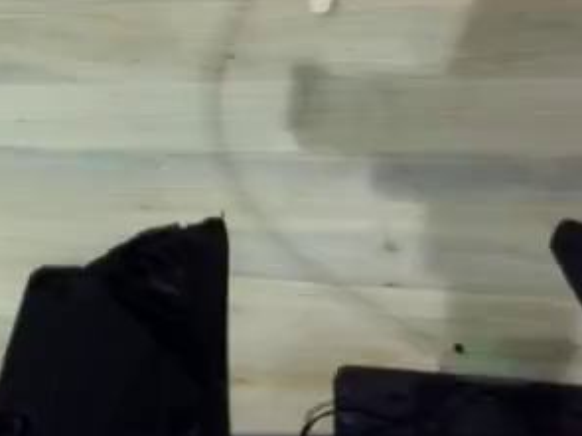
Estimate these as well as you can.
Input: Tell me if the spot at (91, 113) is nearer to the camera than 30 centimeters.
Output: no
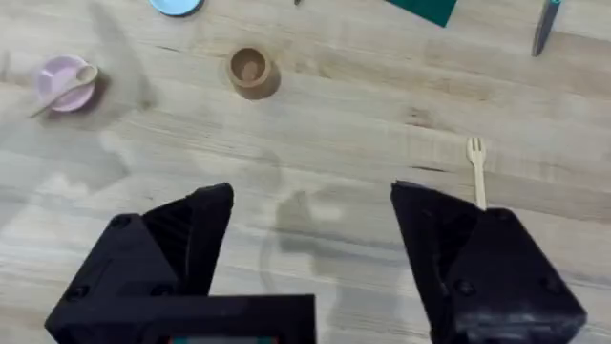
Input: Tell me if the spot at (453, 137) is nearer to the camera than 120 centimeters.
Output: yes
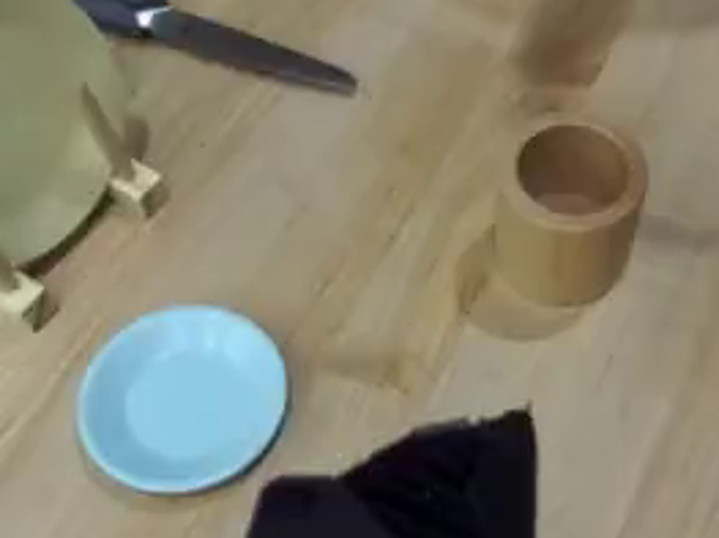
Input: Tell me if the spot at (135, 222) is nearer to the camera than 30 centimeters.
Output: no
